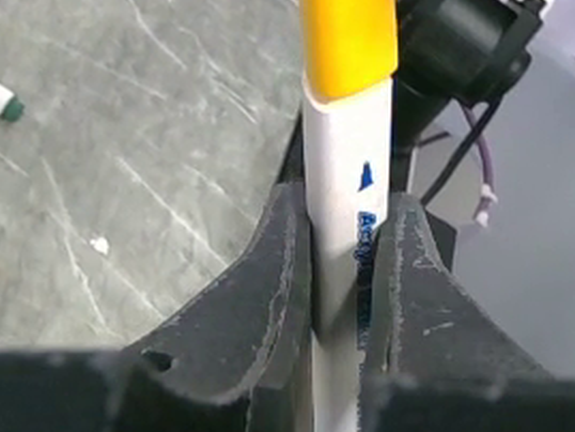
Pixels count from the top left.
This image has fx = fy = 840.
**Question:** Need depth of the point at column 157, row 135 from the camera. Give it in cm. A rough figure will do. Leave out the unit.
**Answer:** 49

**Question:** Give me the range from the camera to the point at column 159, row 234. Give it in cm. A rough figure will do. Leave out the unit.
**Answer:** 45

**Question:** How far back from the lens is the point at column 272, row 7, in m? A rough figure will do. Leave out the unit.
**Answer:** 0.61

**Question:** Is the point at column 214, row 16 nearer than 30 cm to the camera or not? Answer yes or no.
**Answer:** No.

